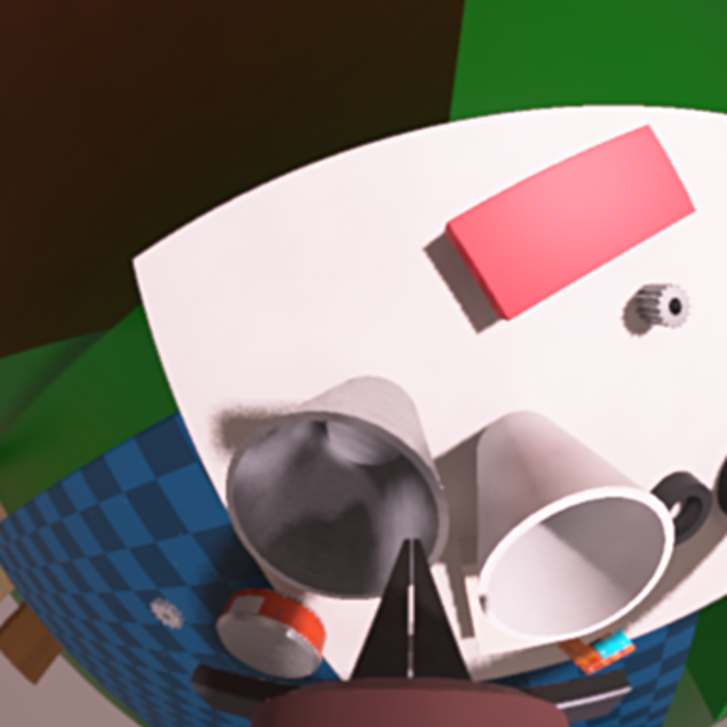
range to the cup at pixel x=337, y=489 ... 172 millimeters
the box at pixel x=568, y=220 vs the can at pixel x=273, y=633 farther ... the can
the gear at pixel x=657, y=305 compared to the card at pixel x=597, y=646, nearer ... the gear
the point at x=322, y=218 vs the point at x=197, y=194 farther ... the point at x=197, y=194
